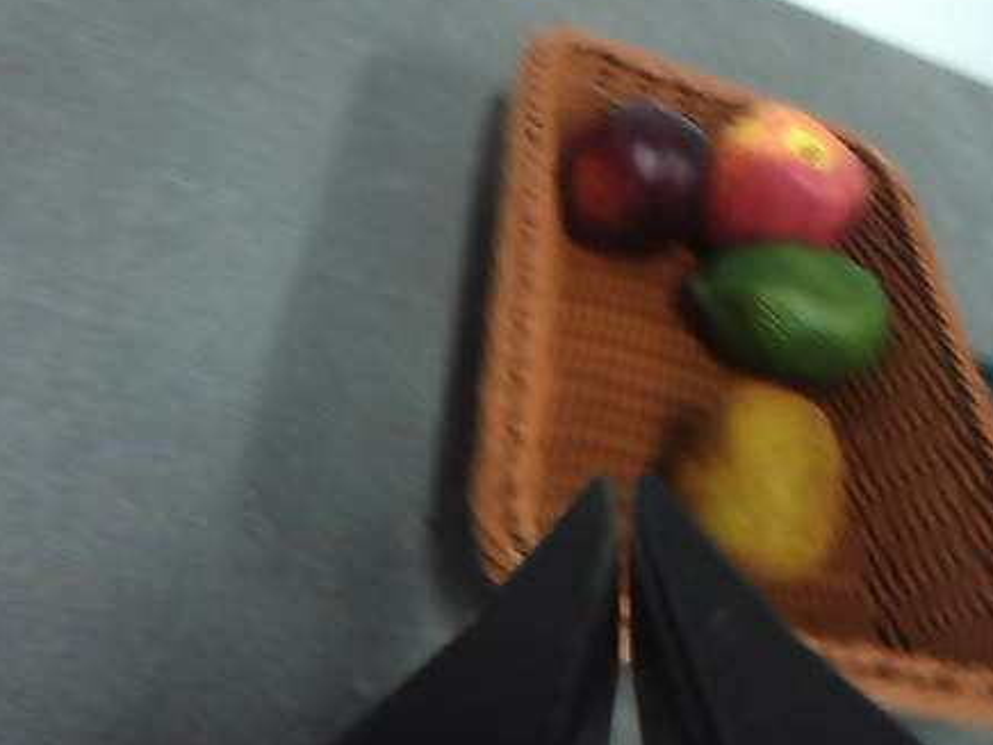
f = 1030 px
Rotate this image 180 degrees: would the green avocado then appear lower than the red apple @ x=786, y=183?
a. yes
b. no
b. no
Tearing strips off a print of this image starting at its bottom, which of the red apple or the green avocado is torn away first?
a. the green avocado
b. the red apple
a. the green avocado
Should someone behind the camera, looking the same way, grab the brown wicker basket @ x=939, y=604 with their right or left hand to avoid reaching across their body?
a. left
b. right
b. right
